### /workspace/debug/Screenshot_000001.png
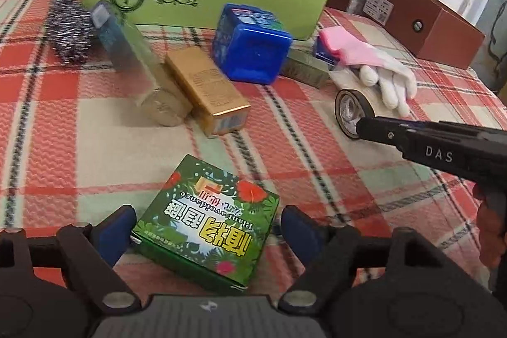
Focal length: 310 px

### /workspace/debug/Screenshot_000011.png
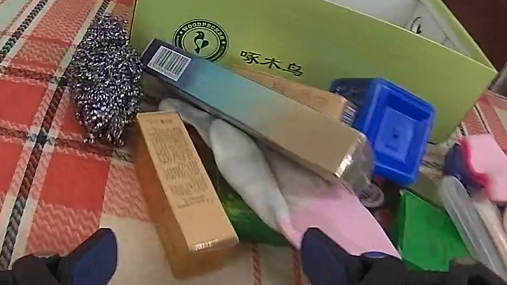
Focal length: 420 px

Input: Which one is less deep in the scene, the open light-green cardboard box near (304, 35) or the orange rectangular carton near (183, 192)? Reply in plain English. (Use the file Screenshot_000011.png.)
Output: The orange rectangular carton is in front.
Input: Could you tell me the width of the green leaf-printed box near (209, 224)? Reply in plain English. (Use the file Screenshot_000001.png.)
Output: 5.7cm
